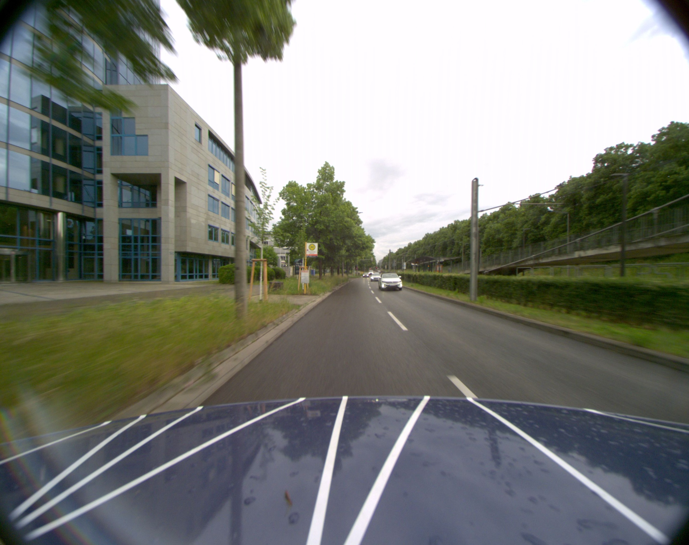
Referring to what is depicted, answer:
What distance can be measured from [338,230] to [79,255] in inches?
1083

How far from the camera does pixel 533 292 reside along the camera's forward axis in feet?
30.7

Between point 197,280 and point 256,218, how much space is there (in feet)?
77.9

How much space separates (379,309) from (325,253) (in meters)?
13.4

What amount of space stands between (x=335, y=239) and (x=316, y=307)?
11996 millimetres

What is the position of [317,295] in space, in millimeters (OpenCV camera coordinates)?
(-1864, 1337, 15996)

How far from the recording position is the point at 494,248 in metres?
63.7

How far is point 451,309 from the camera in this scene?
10559 mm

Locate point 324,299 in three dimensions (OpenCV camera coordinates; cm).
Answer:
(-129, 149, 1502)

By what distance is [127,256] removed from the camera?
3029 cm

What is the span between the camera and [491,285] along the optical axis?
12.1 metres

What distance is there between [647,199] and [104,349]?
160 feet

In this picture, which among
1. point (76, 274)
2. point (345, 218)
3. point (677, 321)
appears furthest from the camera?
point (76, 274)

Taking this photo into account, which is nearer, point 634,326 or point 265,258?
point 634,326

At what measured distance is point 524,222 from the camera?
168ft

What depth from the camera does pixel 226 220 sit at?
32415 mm

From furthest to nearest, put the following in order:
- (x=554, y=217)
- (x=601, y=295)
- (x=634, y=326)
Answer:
(x=554, y=217)
(x=601, y=295)
(x=634, y=326)

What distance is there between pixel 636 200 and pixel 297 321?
45930 millimetres

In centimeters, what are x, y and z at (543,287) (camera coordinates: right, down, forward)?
(717, 44, 880)

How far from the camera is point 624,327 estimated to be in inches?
245

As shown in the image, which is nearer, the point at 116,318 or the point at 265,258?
the point at 116,318

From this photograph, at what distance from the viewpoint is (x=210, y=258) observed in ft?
101

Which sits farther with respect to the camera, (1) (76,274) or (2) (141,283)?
(1) (76,274)
